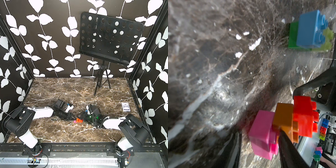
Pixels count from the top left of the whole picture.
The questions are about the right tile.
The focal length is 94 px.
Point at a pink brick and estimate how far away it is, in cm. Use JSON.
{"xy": [262, 131], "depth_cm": 9.2}
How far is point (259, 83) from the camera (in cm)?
10.8
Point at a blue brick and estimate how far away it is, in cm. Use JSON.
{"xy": [308, 29], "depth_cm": 10.3}
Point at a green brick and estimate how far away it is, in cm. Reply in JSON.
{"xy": [292, 36], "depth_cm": 13.3}
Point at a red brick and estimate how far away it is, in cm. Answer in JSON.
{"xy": [302, 116], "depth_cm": 9.5}
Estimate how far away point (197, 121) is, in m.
0.065
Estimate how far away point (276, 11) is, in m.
0.108
